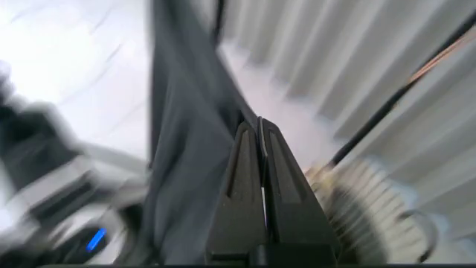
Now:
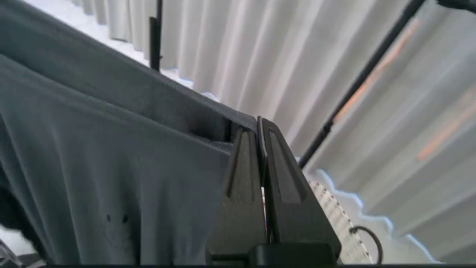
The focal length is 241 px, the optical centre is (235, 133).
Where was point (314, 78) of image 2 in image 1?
[382, 54]
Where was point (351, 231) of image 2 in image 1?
[402, 216]
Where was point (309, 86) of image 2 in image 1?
[374, 63]
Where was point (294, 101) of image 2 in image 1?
[354, 79]
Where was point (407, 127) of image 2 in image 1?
out of view
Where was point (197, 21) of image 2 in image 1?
out of view
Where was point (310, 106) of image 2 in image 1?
[372, 85]
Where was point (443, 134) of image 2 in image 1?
out of view
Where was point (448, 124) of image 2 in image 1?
out of view
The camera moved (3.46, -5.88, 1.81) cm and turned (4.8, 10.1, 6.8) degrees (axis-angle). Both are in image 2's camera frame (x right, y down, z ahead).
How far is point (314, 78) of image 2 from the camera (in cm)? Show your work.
Match in image 1: (382, 54)
Lens distortion: small
Without the rotation = (382, 54) rotated by (-4.8, -10.1, -6.8) degrees = (318, 69)
Shift in y = 69 − 78 = -9 px, too small to triangulate
Estimated depth ≈ 129.3 cm
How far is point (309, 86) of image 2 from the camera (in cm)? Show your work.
Match in image 1: (374, 63)
Lens distortion: small
Without the rotation = (374, 63) rotated by (-4.8, -10.1, -6.8) degrees = (313, 77)
Shift in y = 77 − 86 = -9 px, too small to triangulate
Estimated depth ≈ 133.8 cm
